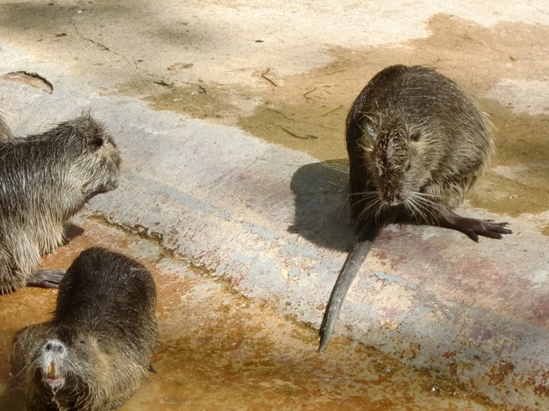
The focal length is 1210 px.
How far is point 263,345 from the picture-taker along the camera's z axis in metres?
3.85

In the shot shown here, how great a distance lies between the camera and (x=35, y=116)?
4816 millimetres

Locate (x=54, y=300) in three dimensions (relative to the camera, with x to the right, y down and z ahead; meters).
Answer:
(-0.76, 0.33, 4.16)

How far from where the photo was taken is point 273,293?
4022mm

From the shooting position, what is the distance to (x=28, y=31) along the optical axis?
5435mm

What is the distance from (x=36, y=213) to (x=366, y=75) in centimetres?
170

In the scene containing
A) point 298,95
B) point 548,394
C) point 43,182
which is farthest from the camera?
point 298,95

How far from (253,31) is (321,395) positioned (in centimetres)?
241

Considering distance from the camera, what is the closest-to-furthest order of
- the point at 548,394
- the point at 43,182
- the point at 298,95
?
1. the point at 548,394
2. the point at 43,182
3. the point at 298,95

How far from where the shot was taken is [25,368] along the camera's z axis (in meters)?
3.46

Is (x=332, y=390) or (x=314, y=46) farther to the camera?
(x=314, y=46)

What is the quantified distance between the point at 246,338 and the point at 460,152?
36.8 inches

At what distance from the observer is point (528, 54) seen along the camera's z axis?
17.6 ft

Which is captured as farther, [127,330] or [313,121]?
[313,121]

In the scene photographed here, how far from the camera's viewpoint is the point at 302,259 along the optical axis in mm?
4052

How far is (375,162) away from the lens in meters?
3.81

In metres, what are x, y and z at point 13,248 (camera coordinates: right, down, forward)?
(-0.89, 0.15, 4.10)

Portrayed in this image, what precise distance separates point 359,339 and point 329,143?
100 cm

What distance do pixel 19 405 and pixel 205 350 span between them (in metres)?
0.63

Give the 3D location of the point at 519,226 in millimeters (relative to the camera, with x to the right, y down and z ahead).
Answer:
(795, 69, 4014)

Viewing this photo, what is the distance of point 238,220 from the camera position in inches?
166

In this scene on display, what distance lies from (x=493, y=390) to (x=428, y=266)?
0.47 metres

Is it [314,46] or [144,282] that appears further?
[314,46]
